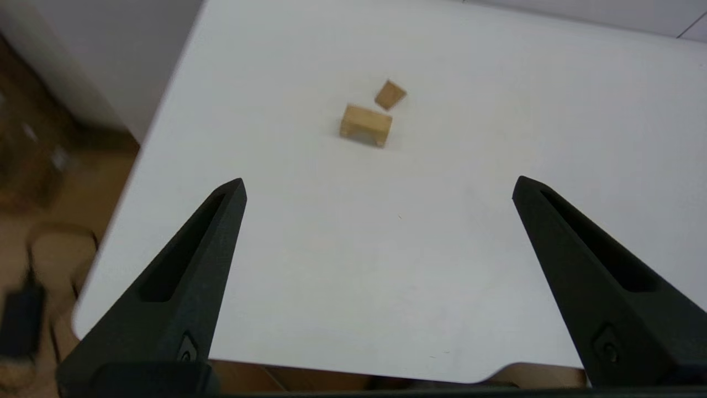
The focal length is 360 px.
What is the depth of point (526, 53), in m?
0.567
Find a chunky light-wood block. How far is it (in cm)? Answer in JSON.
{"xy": [362, 119], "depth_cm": 43.3}
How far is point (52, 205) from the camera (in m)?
1.046
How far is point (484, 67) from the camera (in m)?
0.540
